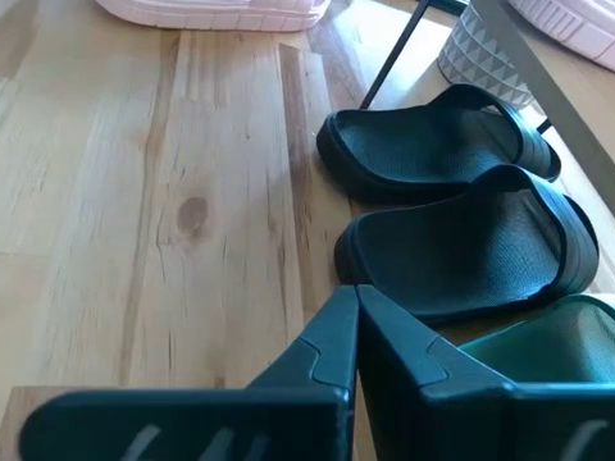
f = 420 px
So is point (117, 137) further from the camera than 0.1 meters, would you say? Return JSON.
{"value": true}
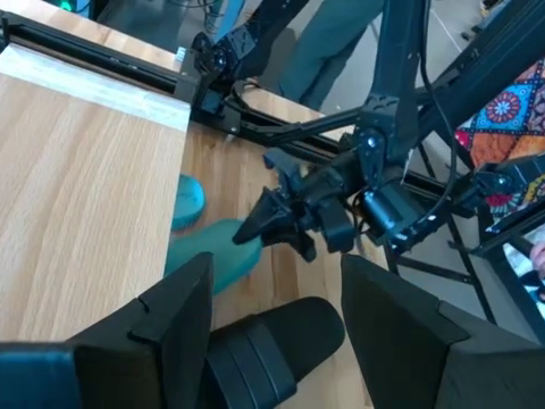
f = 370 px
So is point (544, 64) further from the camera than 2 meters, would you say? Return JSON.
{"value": true}
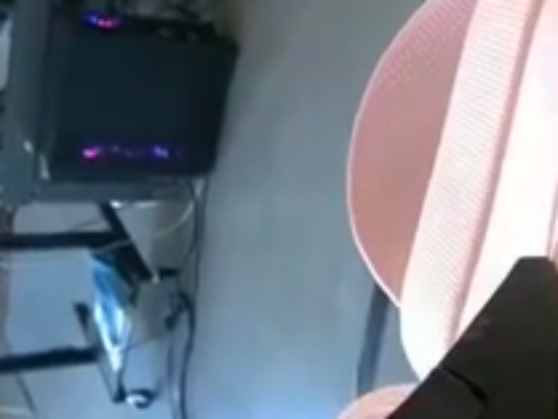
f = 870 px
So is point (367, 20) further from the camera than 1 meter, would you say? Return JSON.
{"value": true}
